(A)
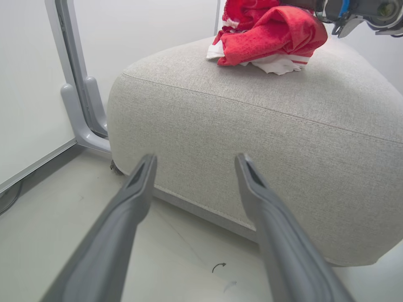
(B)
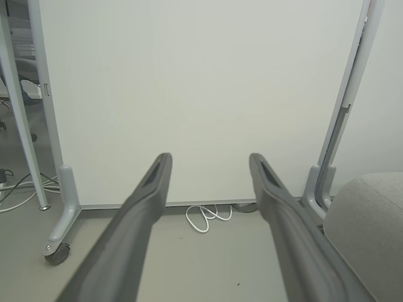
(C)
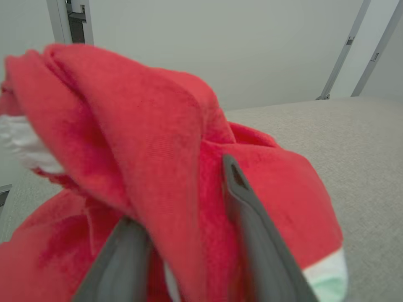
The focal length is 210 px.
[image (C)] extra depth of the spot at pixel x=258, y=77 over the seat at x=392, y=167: 47.3 cm.
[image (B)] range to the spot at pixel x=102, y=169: 74.9 cm.
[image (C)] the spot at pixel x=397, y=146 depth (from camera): 35.4 cm.
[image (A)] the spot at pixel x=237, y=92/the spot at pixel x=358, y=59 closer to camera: The spot at pixel x=237, y=92.
